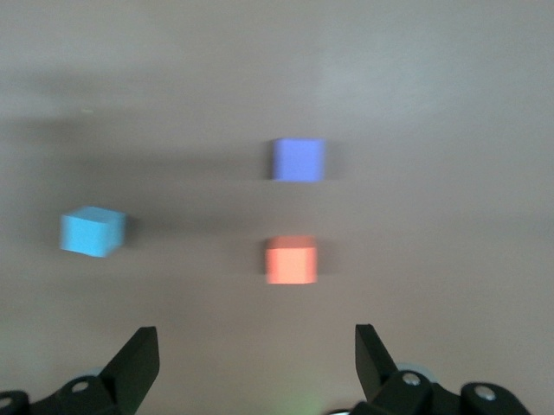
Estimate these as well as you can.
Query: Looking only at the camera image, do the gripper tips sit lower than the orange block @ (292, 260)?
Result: yes
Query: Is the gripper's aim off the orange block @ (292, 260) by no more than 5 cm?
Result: no
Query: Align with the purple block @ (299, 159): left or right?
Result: right
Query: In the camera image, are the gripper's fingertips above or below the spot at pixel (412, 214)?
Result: below
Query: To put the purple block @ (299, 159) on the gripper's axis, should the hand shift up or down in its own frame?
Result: up
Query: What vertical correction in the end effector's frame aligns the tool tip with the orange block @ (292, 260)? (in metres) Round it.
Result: 0.06 m down
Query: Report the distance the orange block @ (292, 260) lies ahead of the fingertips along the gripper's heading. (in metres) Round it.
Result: 0.36 m
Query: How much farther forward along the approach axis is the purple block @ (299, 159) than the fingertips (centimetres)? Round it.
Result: 33 cm
